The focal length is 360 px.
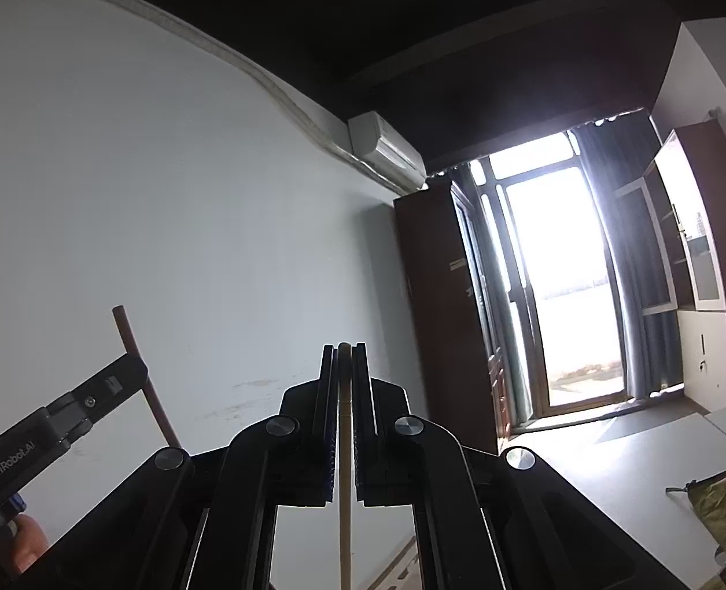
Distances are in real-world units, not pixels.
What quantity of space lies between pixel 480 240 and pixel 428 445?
2.993 meters

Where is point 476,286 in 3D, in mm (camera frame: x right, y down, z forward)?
(718, -48, 2176)

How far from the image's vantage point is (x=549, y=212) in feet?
9.200

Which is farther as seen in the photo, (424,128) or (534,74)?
(424,128)

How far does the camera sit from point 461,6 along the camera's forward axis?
1.584 m

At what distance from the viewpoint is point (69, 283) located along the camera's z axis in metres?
0.620

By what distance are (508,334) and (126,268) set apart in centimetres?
278.5

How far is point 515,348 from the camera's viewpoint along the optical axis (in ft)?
9.260

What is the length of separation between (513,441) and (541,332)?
999mm

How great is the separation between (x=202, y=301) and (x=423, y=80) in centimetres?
228.4

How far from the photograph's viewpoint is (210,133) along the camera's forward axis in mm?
1103

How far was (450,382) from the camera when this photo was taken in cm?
216.8

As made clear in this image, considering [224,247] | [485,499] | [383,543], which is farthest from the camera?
[224,247]

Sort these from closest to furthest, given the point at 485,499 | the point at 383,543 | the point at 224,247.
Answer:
the point at 485,499, the point at 383,543, the point at 224,247

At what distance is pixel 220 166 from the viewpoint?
112.7 centimetres

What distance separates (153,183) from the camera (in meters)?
0.876

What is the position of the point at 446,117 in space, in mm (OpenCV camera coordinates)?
(679, -1401, 2528)

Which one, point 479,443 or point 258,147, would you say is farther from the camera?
point 479,443

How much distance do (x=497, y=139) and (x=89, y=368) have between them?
3032 mm

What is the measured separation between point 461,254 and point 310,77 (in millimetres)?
1412

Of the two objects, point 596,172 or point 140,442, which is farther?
point 596,172

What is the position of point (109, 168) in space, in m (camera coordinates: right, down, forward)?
(-0.693, -0.338, 0.746)

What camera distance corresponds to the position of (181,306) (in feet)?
2.952
